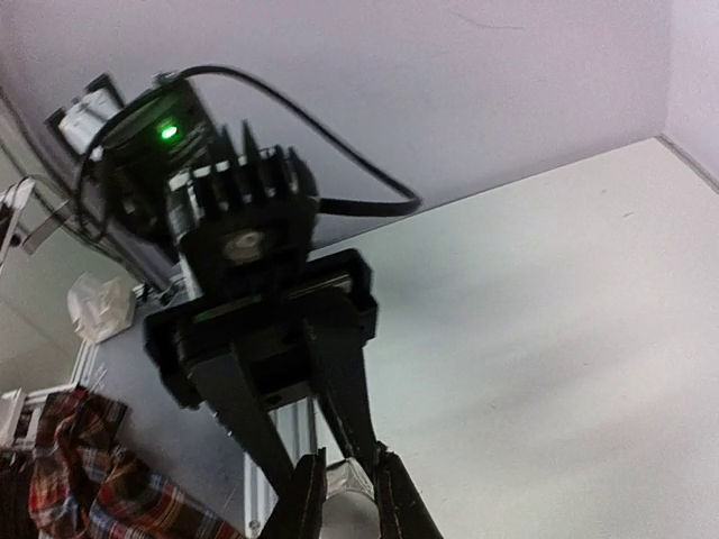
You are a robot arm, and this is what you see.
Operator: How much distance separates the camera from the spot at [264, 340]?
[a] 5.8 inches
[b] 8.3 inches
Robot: a
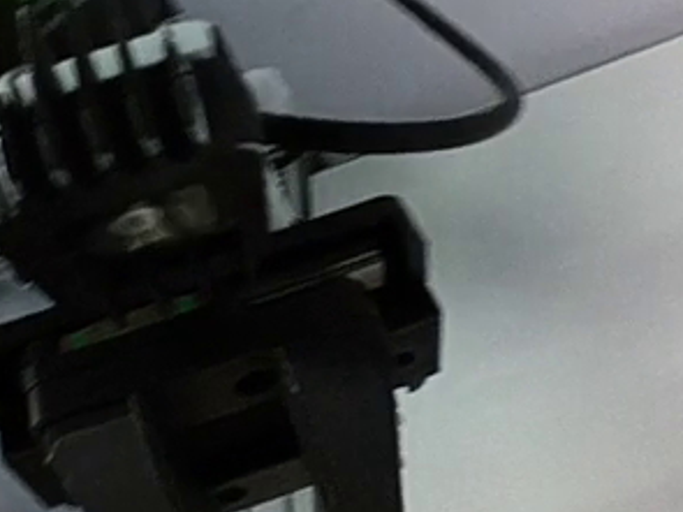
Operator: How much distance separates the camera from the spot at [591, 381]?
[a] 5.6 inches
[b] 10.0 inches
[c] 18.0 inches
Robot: c
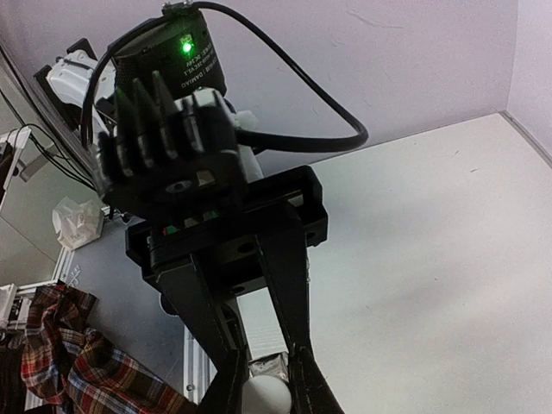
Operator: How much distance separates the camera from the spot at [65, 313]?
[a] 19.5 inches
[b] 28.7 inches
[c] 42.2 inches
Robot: a
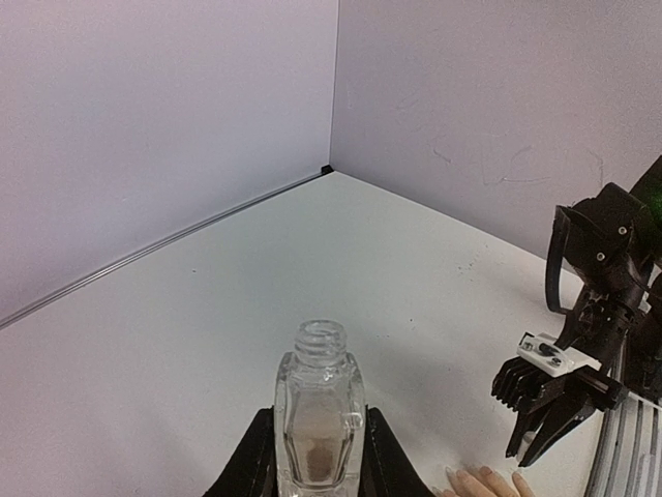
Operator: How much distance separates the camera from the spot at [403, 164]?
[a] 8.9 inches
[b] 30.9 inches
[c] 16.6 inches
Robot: b
